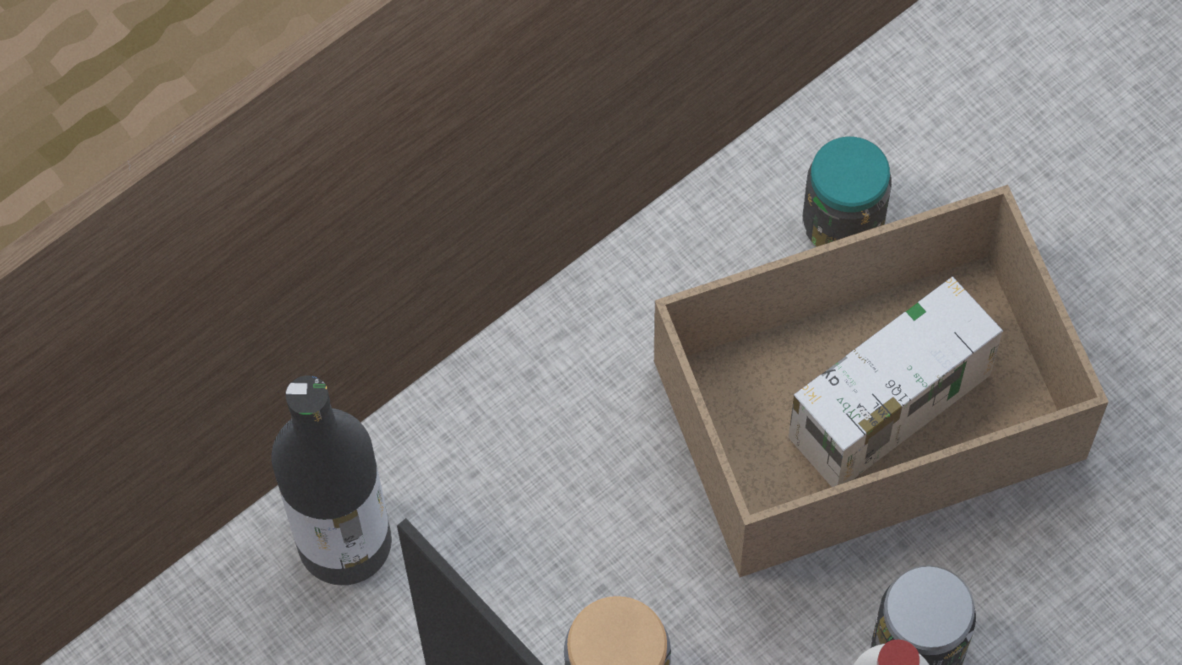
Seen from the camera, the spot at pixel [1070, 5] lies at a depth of 8.4 feet.
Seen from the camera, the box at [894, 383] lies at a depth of 7.6 feet.
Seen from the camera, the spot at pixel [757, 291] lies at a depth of 7.8 feet.
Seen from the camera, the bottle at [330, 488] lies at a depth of 7.2 feet.
